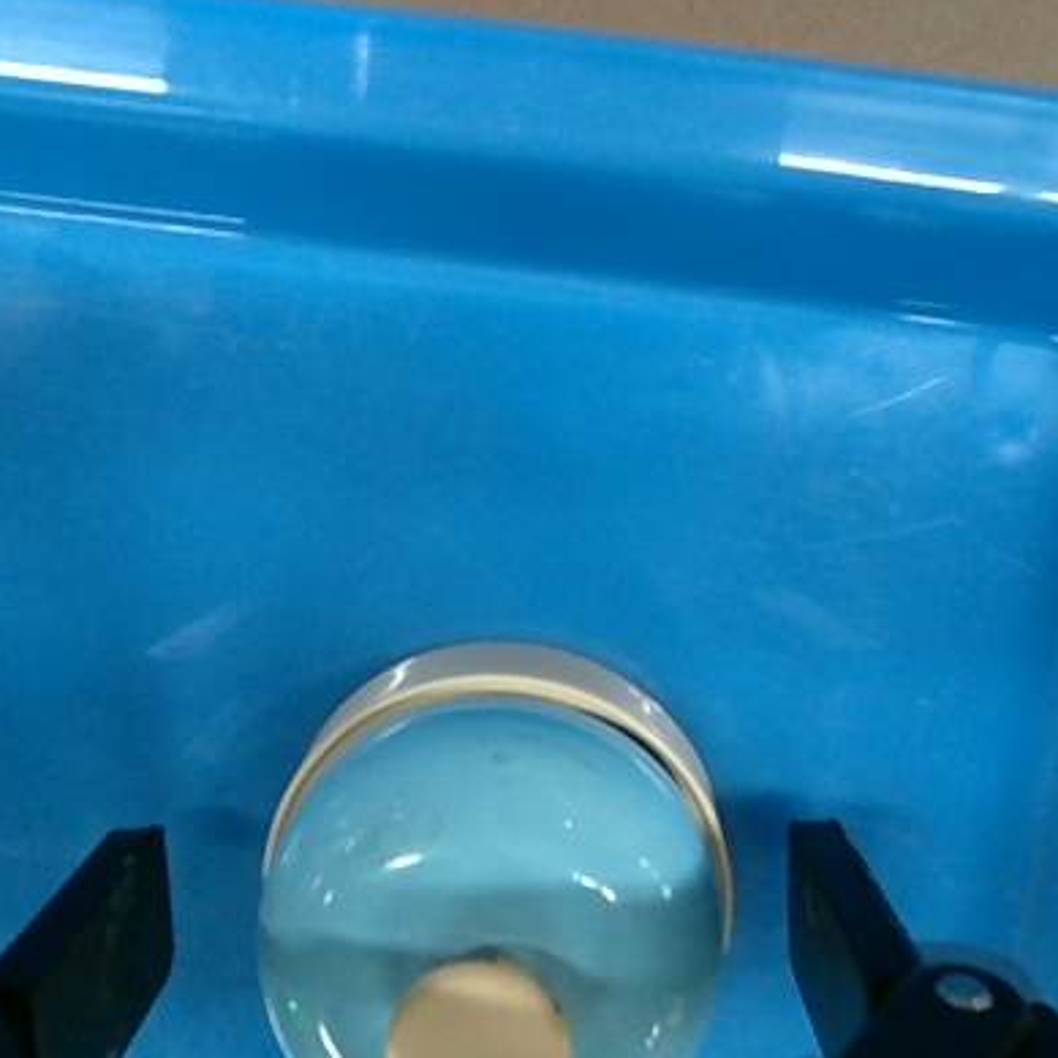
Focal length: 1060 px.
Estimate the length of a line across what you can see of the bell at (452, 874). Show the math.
Actual size ≈ 5.8 cm
Edges: (262, 874), (730, 874)
Apparent size = 730 − 262 = 468 px
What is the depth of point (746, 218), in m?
0.122
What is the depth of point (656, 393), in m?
0.145
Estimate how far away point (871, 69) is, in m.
0.109
